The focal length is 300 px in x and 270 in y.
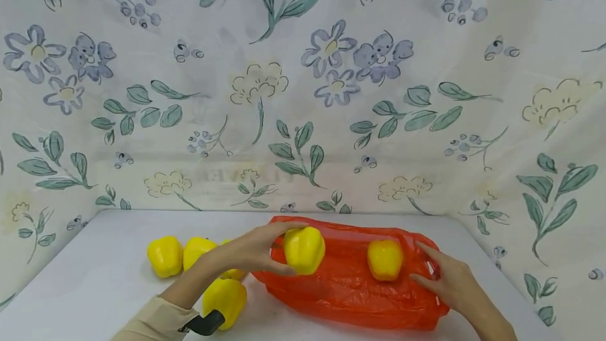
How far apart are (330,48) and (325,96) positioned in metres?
0.109

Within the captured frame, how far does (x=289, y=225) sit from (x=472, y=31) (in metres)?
0.506

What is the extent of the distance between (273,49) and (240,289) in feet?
1.713

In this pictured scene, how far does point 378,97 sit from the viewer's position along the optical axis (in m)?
0.666

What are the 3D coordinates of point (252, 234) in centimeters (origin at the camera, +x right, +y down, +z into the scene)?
(-8.2, 11.4, 47.6)

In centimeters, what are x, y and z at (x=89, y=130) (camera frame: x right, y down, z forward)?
(-51.1, -10.7, 67.6)

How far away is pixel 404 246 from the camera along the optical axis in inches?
25.08

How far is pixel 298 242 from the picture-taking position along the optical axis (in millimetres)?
511

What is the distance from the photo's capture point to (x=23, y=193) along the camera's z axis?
0.574 metres

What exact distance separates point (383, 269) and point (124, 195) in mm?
687

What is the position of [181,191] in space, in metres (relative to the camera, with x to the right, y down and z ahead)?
(-0.325, 0.063, 0.780)

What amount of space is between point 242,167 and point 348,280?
37.8 centimetres

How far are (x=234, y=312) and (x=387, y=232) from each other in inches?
13.43

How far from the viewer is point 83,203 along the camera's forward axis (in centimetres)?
73.3

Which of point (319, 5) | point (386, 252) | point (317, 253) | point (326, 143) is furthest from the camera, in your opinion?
point (326, 143)

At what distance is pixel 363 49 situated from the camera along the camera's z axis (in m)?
0.616

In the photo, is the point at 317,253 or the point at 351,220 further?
the point at 351,220

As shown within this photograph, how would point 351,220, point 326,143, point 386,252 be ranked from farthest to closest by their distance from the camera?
point 351,220 > point 326,143 > point 386,252

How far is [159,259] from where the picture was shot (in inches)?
23.10

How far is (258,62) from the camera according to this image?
0.619 m

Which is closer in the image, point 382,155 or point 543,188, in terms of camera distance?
point 543,188

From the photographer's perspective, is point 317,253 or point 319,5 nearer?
point 317,253

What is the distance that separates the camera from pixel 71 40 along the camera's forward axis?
0.554 meters
